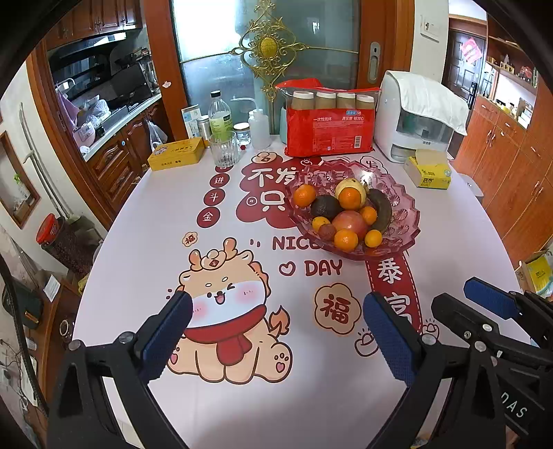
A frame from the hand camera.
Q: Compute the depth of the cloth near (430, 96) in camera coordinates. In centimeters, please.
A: Somewhere near 38.2 cm.
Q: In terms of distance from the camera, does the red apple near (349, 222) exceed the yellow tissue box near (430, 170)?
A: no
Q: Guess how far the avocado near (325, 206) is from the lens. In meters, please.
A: Somewhere near 0.387 m.
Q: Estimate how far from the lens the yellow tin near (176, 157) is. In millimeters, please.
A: It's roughly 595 mm from the lens.
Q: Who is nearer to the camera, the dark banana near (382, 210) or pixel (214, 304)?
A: Pixel (214, 304) is closer to the camera.
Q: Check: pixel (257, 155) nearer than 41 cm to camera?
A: no
